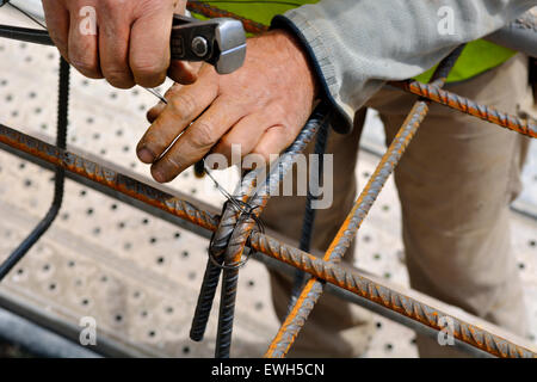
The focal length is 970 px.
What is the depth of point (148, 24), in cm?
76.4
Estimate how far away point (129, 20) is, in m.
0.772
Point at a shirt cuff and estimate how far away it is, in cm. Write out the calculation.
Pixel: (316, 63)
Edge pixels: (291, 11), (350, 131)
Apparent size = √((350 - 291)² + (131 - 11)²) = 134 px
Actual size ≈ 12.0 cm
Depth = focal length · actual size / apparent size = 970 · 12.0 / 134 = 86.9 cm
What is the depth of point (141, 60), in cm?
76.9
